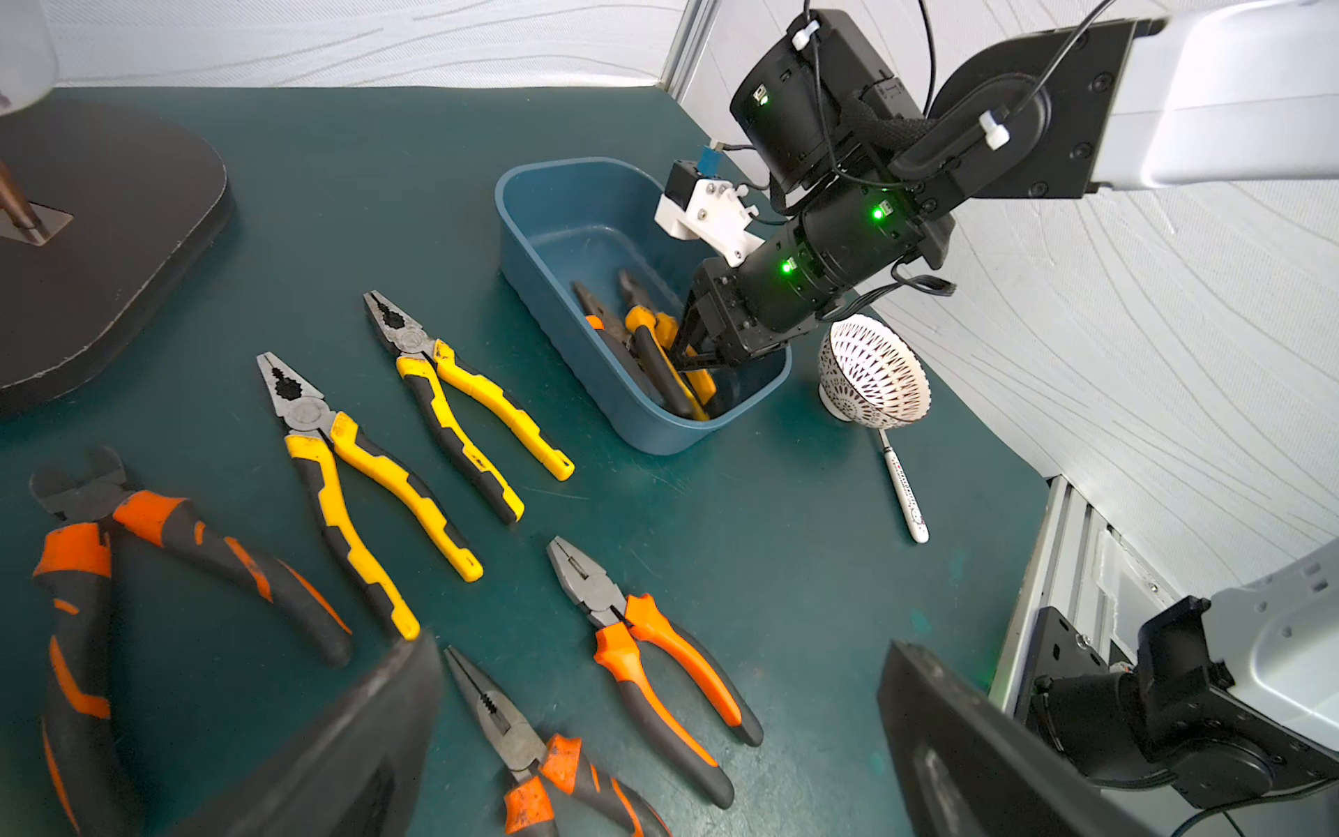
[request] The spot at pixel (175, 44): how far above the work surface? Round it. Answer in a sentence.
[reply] Its height is 2 centimeters.
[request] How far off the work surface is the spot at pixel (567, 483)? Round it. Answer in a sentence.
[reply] Its height is 0 centimeters.
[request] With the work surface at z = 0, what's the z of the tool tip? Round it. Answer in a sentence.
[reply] The drop is 19 centimeters.
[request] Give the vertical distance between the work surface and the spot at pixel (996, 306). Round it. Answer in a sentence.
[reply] Its height is 8 centimeters.
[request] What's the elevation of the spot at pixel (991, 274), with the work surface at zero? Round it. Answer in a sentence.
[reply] It's 10 centimeters up.
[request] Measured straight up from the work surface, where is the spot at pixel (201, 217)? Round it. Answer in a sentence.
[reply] Its height is 2 centimeters.
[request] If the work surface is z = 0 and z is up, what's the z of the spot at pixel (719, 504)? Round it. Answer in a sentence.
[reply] It's 0 centimeters up.
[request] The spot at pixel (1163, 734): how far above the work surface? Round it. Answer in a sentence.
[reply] It's 8 centimeters up.
